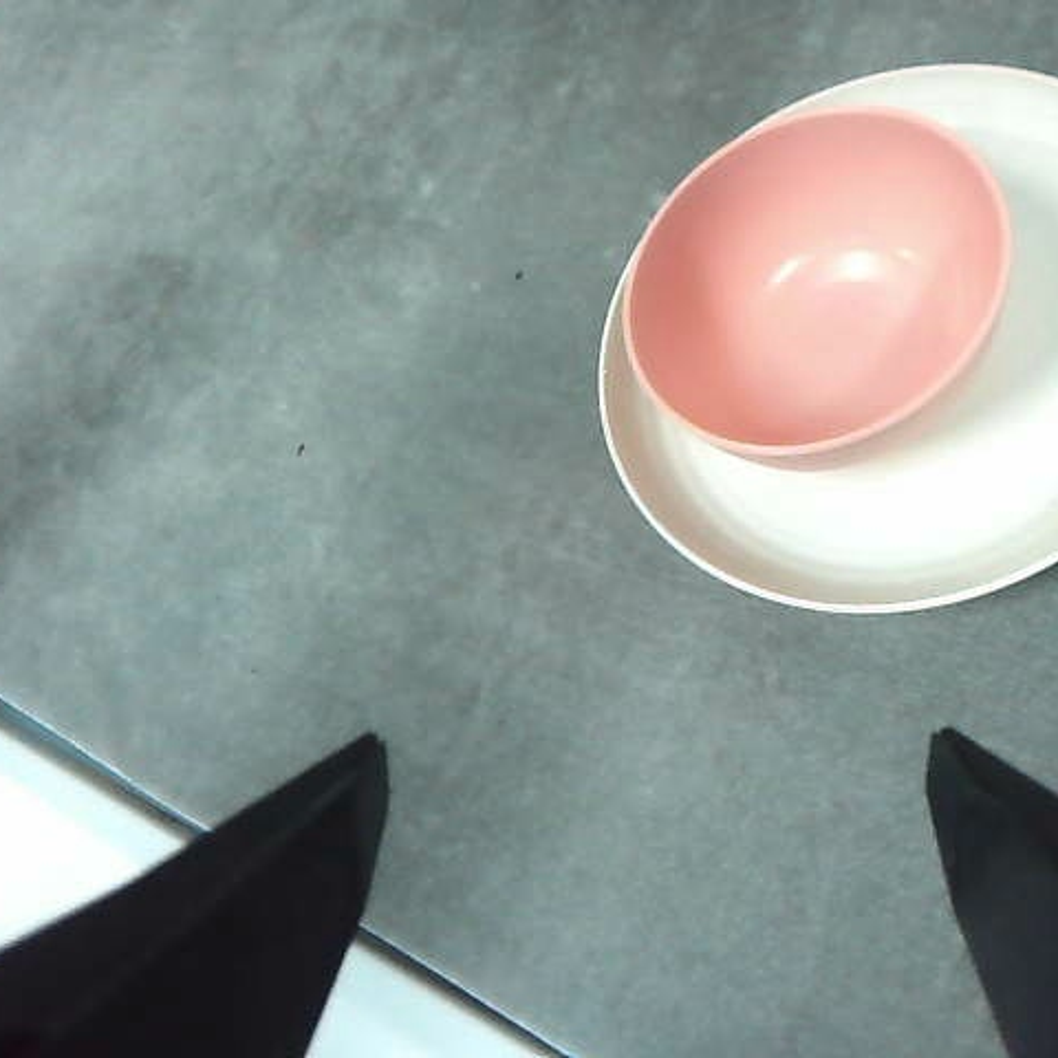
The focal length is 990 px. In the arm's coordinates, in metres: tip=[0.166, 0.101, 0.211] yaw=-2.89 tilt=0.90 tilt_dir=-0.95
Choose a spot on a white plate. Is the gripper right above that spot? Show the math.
White plate: pixel (959, 501)
Going straight down, the gripper lands at: (938, 907)
Offset right in the image ≈ 0.022 m
Offset up in the image ≈ 0.121 m
Image right, in the arm's axes = (cos(yaw), sin(yaw)) = (cos(-2.89), sin(-2.89)) = (-0.969, -0.249)
Image up, in the arm's axes = (-sin(yaw), cos(yaw)) = (0.249, -0.969)
Move = offset right × image right + offset up × image up = 0.022 × (-0.969, -0.249) + 0.121 × (0.249, -0.969) = (0.009, -0.123) m
Goal = tip + move = (0.166, 0.101) + (0.009, -0.123) = (0.175, -0.022) m
Length of the move = √(0.009² + (-0.123)²) = 0.123 m
Lined up (within 0.02 m)? 0.123 ≥ 0.02, so no
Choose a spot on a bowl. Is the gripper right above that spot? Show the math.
Bowl: pixel (818, 281)
Going straight down, the gripper lands at: (938, 907)
Offset right in the image ≈ -0.017 m
Offset up in the image ≈ 0.221 m
Image right, in the arm's axes = (cos(yaw), sin(yaw)) = (cos(-2.89), sin(-2.89)) = (-0.969, -0.249)
Image up, in the arm's axes = (-sin(yaw), cos(yaw)) = (0.249, -0.969)
Move = offset right × image right + offset up × image up = -0.017 × (-0.969, -0.249) + 0.221 × (0.249, -0.969) = (0.072, -0.210) m
Goal = tip + move = (0.166, 0.101) + (0.072, -0.210) = (0.238, -0.109) m
Length of the move = √(0.072² + (-0.210)²) = 0.222 m
Lined up (within 0.02 m)? 0.222 ≥ 0.02, so no
